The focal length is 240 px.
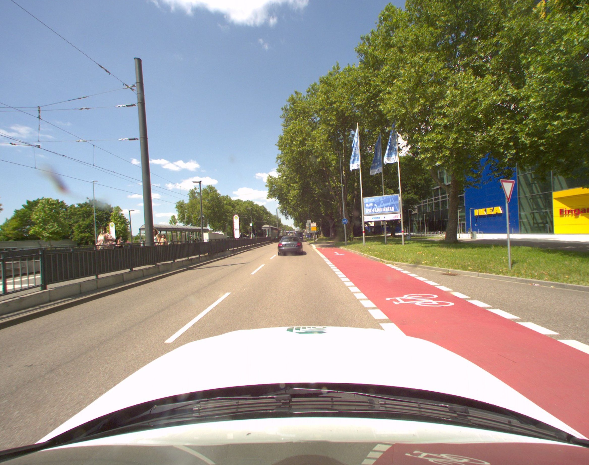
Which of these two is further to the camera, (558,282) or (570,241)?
(570,241)

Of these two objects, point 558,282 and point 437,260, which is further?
point 437,260

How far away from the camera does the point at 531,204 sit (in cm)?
5916

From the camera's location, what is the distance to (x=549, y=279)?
6374 mm

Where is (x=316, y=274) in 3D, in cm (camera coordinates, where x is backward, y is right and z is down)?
(-902, 83, 153)

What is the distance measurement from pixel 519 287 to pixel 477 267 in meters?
2.36

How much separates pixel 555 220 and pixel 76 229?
103m

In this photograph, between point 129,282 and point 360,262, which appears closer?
point 129,282

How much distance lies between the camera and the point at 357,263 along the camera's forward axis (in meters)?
12.1

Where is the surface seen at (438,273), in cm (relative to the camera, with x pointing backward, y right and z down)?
(-839, 506, 143)

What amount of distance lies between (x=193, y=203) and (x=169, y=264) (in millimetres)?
67637

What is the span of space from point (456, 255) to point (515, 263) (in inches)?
95.6

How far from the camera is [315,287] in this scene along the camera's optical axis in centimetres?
698

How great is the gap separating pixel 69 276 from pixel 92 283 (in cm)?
57

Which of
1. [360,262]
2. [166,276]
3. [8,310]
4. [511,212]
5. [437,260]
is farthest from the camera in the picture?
[511,212]

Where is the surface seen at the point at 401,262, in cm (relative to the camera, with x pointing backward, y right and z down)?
(-1092, 486, 133)

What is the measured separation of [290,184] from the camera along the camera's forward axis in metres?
34.2

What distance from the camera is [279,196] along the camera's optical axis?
5015 centimetres

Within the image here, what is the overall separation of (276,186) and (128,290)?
45.4 m

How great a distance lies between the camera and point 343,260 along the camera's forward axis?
44.2 ft

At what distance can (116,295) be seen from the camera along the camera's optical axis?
6.62m

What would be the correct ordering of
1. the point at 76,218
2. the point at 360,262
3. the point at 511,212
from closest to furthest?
the point at 360,262 < the point at 511,212 < the point at 76,218

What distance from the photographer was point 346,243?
93.8 feet
